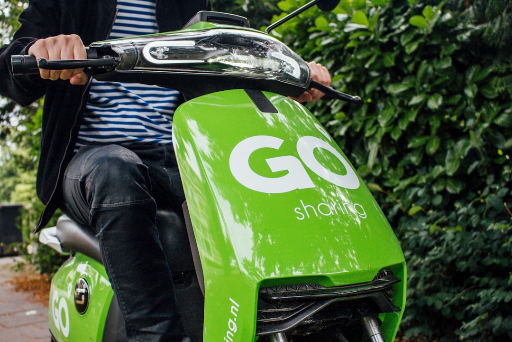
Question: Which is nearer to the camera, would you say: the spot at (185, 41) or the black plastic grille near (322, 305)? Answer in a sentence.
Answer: That's the black plastic grille near (322, 305).

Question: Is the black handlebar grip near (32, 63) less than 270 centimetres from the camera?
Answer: yes

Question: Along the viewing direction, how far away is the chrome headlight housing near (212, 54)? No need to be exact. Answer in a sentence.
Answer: That's 149 centimetres.

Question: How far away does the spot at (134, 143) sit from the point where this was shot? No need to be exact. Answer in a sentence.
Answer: I'd say 174 centimetres.

